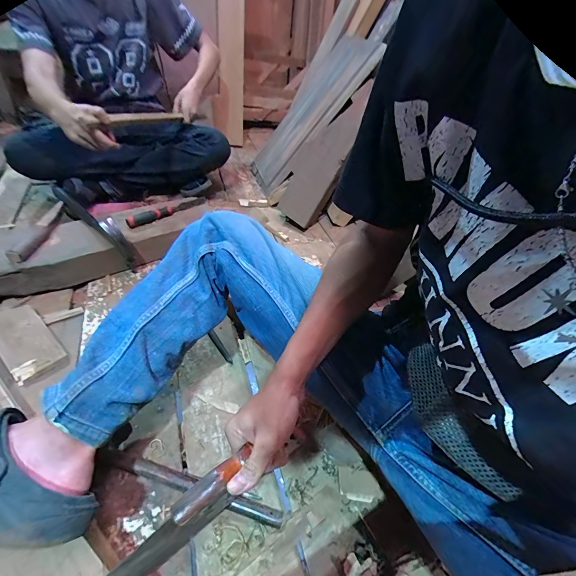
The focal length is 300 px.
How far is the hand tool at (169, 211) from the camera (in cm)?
87.2
